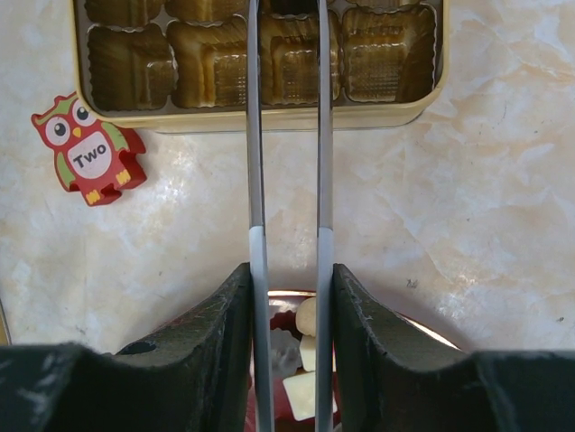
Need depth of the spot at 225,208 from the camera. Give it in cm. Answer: 25.4
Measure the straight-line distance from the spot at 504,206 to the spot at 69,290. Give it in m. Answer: 0.294
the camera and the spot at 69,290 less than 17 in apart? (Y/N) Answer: Y
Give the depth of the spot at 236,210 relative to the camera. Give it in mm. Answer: 252
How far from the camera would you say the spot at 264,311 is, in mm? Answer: 126
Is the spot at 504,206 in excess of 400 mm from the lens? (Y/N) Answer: N
